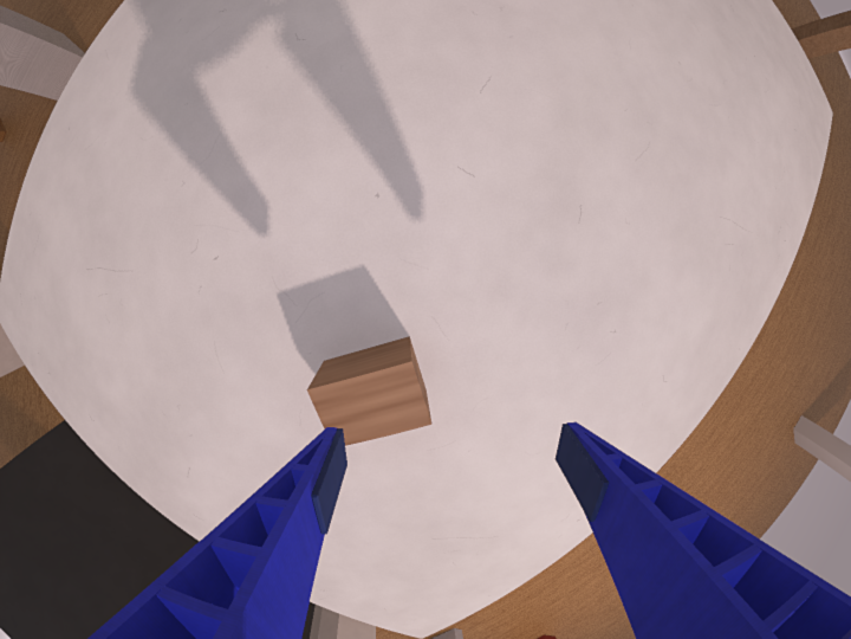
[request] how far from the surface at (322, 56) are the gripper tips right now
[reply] 6.9 inches
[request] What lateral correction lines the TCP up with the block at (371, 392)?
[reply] Left: 1.2 inches
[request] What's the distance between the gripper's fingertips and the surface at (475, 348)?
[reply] 2.9 inches
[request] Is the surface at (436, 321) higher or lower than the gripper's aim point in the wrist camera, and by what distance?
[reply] Up: 0.8 inches
